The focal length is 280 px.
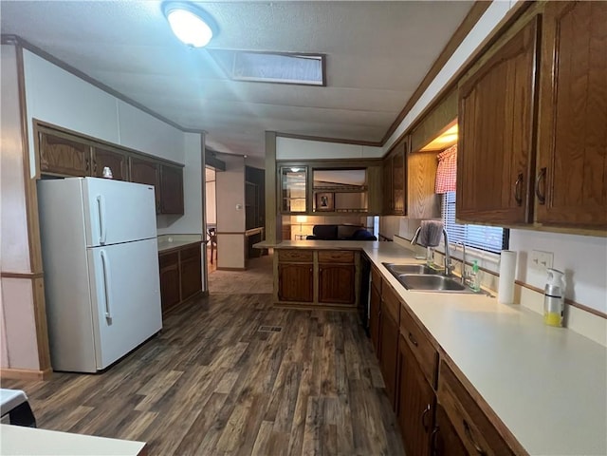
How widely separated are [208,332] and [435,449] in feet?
8.48

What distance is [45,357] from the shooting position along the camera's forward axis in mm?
2270

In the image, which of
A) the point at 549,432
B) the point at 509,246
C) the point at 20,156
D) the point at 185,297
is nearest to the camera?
the point at 549,432

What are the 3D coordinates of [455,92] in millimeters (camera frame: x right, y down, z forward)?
(914, -811, 1698)

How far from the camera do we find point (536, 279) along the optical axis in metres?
1.37

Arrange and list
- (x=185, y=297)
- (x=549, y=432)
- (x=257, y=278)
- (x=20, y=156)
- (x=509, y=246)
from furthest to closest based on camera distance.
1. (x=257, y=278)
2. (x=185, y=297)
3. (x=20, y=156)
4. (x=509, y=246)
5. (x=549, y=432)

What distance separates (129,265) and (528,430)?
2845mm

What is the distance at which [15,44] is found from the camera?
6.63 ft

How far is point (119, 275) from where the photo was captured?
2457 mm

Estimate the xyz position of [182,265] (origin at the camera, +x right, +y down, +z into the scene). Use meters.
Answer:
(-1.66, 0.51, 3.88)

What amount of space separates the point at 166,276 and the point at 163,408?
6.10ft

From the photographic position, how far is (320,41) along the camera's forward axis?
1.79m

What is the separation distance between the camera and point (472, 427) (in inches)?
31.4

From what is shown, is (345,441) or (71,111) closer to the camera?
(345,441)

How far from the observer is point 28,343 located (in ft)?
7.32

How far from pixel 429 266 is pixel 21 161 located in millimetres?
3270

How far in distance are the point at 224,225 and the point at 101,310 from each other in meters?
4.16

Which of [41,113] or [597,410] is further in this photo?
[41,113]

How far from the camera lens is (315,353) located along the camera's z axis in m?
2.64

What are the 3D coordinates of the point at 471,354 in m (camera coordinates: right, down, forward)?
(0.58, 0.43, 0.97)

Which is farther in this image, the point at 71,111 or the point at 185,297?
the point at 185,297

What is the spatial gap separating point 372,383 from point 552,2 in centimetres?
233

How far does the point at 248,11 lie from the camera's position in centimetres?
157
